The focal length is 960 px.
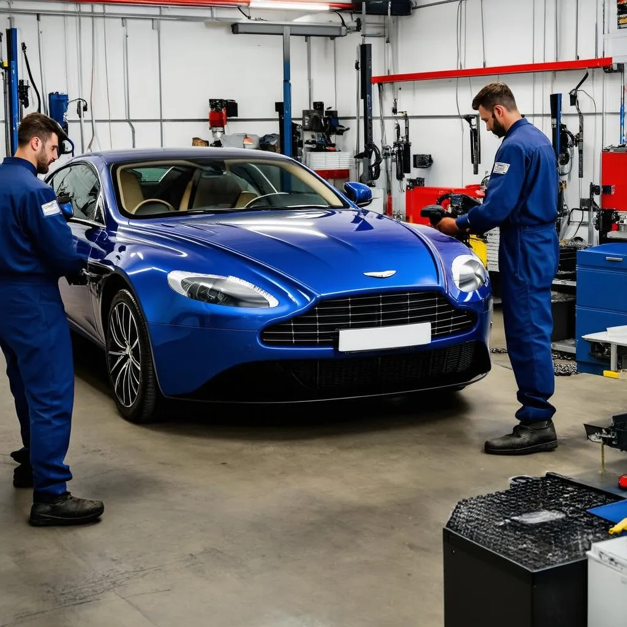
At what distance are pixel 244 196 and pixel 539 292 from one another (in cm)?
200

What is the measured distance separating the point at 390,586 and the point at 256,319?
1600 millimetres

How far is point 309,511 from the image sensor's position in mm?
3545

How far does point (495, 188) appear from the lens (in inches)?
164

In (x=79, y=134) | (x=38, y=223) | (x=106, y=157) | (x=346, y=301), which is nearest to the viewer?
(x=38, y=223)

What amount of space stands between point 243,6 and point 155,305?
1004cm

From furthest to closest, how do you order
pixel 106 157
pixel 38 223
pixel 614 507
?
pixel 106 157
pixel 38 223
pixel 614 507

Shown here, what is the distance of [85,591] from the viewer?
2885mm

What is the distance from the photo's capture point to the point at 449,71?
40.9 ft

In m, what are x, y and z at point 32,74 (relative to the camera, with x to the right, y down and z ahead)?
(-3.77, -3.21, 12.89)

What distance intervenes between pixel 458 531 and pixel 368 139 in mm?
10191

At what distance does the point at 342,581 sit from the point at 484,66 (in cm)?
1033

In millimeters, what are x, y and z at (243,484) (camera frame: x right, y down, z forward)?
(-283, 688, 3867)

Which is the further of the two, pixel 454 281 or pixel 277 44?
pixel 277 44

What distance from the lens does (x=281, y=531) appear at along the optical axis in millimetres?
3350

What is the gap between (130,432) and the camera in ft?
15.1

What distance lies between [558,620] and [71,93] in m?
12.3

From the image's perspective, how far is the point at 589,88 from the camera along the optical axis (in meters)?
10.4

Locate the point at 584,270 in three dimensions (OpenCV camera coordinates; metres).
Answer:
(1.68, -0.26, 5.93)

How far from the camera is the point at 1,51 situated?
40.2ft

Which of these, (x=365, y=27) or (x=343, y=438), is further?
(x=365, y=27)

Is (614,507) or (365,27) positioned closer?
(614,507)

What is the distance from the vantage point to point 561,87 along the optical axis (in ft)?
35.5
